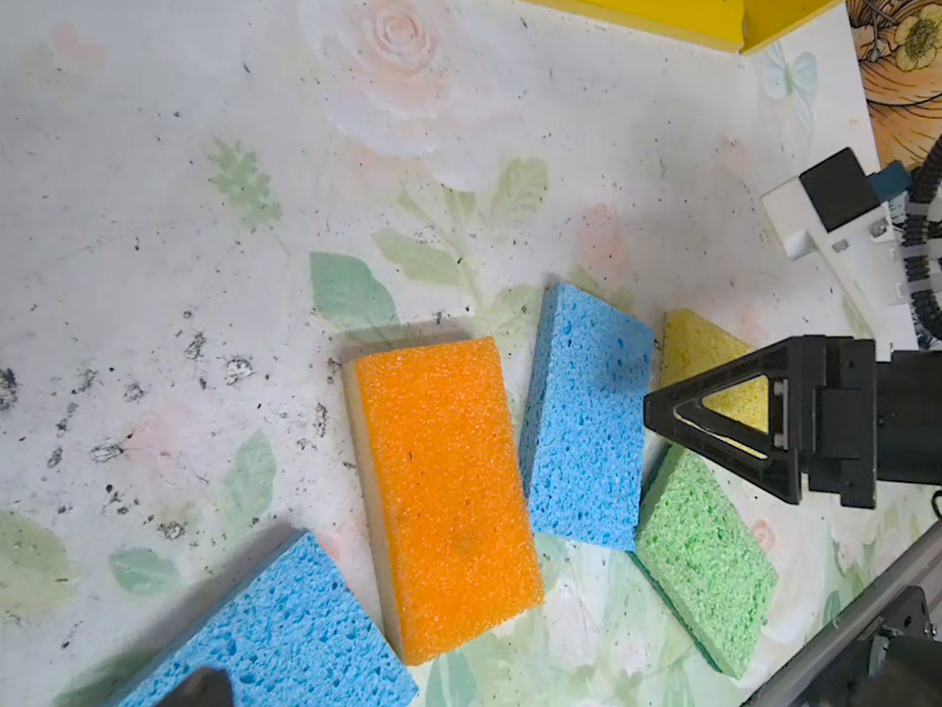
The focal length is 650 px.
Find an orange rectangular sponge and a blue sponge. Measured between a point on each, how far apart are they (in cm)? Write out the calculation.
Orange rectangular sponge: at (430, 411), depth ≈ 27.3 cm
Blue sponge: at (589, 383), depth ≈ 34.2 cm
Gap across the image ≈ 7.1 cm
Depth gap = 34.2 - 27.3 = 6.9 cm
Distance = √(gap across the image² + depth gap²) = √(7.1² + 6.9²) = 9.9 cm
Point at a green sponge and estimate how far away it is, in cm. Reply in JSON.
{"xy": [711, 570], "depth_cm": 37.7}
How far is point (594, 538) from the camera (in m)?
0.329
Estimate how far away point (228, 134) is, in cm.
25.3
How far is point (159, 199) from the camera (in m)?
0.234
